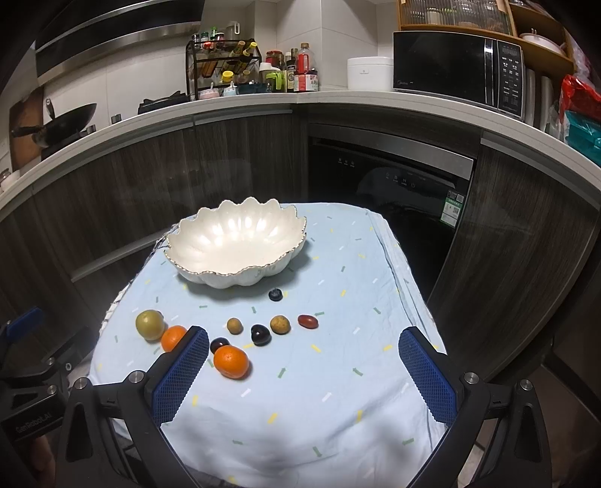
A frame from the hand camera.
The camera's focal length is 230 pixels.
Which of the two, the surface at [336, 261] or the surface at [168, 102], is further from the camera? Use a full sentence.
Checking the surface at [336, 261] against the surface at [168, 102], the farther from the camera turns out to be the surface at [168, 102].
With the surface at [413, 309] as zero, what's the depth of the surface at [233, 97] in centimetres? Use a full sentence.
The surface at [233, 97] sits deeper in the scene than the surface at [413, 309], by 22.7 centimeters.
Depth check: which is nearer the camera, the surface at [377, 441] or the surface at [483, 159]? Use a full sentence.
In the depth comparison of the surface at [377, 441] and the surface at [483, 159], the closer one is the surface at [377, 441].
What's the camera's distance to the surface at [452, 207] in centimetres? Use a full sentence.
The surface at [452, 207] lies at roughly 45.2 centimeters from the camera.
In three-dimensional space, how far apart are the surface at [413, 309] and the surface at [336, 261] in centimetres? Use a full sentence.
Measured point to point, the surface at [413, 309] and the surface at [336, 261] are 17.6 centimeters apart.
